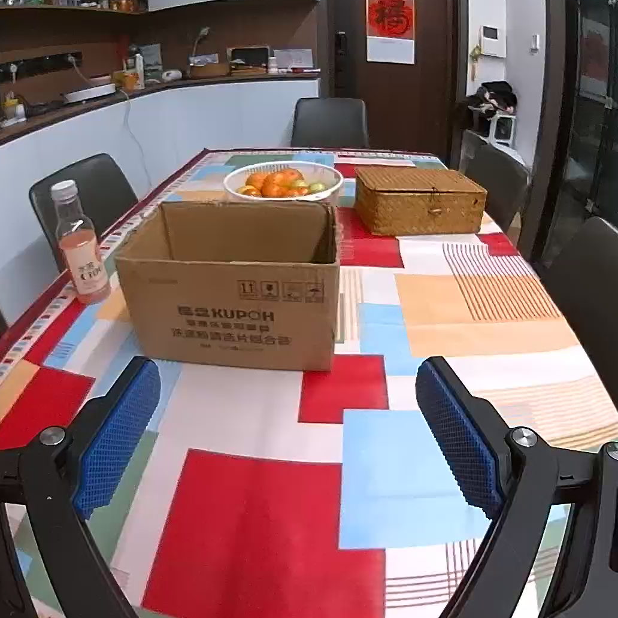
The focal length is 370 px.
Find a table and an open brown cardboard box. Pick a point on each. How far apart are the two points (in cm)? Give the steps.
Table: pixel (259, 520), depth ≈ 26.1 cm
Open brown cardboard box: pixel (232, 290), depth ≈ 35.8 cm
Offset in the image plane ≈ 19.9 cm
Depth offset = 35.8 − 26.1 = 9.7 cm
Total distance = √(offset in the image plane² + depth offset²) = √(19.9² + 9.7²) = 22.1 cm
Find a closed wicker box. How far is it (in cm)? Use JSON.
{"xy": [421, 201], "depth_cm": 67.5}
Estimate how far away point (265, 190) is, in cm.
73.1
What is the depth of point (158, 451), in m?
0.32
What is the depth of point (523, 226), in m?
1.90
